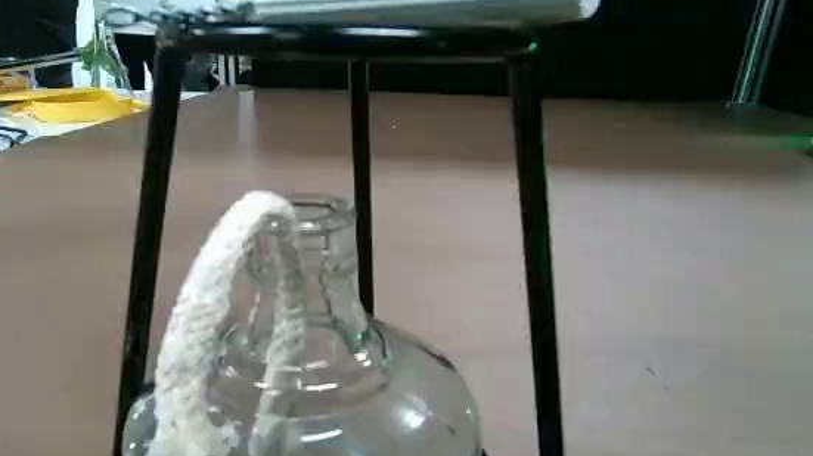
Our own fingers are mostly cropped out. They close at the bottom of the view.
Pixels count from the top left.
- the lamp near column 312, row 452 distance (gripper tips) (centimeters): 4.2
